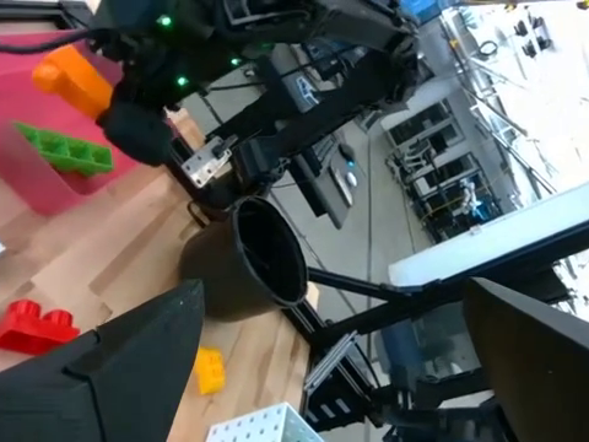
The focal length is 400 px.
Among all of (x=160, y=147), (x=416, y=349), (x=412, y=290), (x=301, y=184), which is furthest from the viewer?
(x=416, y=349)

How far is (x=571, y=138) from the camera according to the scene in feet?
14.847

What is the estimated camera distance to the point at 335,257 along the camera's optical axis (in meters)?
3.564

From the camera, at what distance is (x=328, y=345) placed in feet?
2.637

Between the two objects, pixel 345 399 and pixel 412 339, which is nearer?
pixel 345 399

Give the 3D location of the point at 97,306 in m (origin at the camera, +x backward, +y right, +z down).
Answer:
(-0.453, -0.224, 0.097)

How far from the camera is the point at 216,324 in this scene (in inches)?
23.94

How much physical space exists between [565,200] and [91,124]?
427.3 cm

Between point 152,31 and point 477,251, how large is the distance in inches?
166.87

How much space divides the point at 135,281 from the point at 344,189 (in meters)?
0.906

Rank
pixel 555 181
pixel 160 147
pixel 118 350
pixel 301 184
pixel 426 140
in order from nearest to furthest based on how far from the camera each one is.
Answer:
1. pixel 118 350
2. pixel 160 147
3. pixel 301 184
4. pixel 555 181
5. pixel 426 140

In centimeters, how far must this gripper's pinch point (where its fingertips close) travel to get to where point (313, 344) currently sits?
74.6

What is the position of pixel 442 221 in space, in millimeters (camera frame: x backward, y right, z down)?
(-5264, 1975, 8)

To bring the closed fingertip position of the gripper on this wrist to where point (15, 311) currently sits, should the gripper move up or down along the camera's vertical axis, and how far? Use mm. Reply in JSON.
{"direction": "down", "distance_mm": 60}

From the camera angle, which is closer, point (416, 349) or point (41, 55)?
point (41, 55)

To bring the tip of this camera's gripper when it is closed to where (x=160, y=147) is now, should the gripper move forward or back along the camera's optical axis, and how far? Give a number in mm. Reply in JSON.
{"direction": "forward", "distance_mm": 285}

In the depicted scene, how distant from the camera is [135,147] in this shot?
38.4 centimetres

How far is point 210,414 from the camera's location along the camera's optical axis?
518 mm

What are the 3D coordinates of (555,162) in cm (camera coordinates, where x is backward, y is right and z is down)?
(-462.7, 309.4, -69.2)

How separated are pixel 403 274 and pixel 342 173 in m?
3.340

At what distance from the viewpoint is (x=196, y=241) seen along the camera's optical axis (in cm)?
57.6

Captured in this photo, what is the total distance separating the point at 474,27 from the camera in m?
4.703

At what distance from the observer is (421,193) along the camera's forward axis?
5.299 metres

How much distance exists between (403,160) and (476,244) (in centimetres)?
171.6

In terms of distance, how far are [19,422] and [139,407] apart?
1.14 inches

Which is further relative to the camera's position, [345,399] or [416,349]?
[416,349]

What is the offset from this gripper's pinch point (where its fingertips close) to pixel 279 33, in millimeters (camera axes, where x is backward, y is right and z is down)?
(-243, -25, -186)
